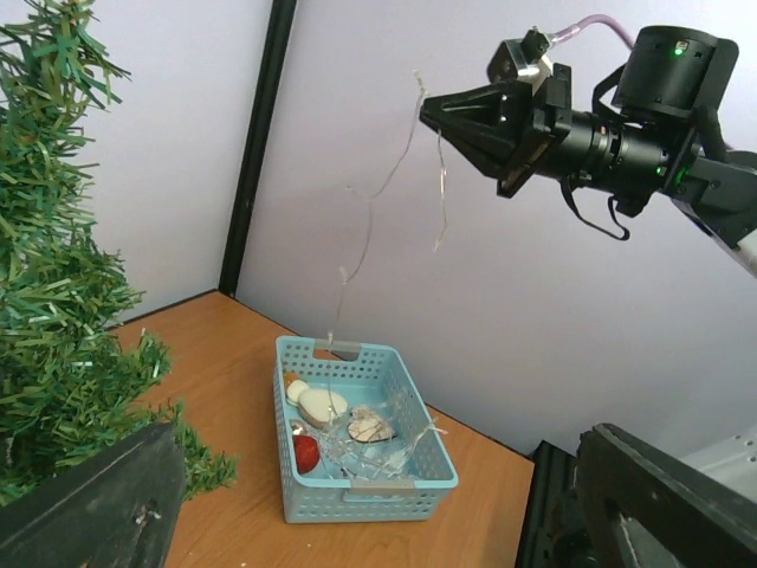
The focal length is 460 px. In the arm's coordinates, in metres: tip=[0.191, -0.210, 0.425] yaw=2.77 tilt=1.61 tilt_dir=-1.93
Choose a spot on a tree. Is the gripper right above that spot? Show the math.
Tree: at (72, 387)
Where the gripper would land: below the picture
Offset right in the picture ~ -0.122 m
Offset up in the picture ~ 0.103 m
Picture right, in the arm's axes = (cos(yaw), sin(yaw)) = (cos(2.77), sin(2.77)) = (-0.932, 0.363)
Picture up, in the arm's axes = (-sin(yaw), cos(yaw)) = (-0.363, -0.932)
Move = offset right * picture right + offset up * picture up = -0.122 * (-0.932, 0.363) + 0.103 * (-0.363, -0.932) = (0.076, -0.140) m
Goal = tip + move = (0.191, -0.210) + (0.076, -0.140) = (0.267, -0.350) m
Distance to move = sqrt(0.076**2 + (-0.140)**2) = 0.159 m
Lined up (within 0.02 m)? 0.159 >= 0.02, so no
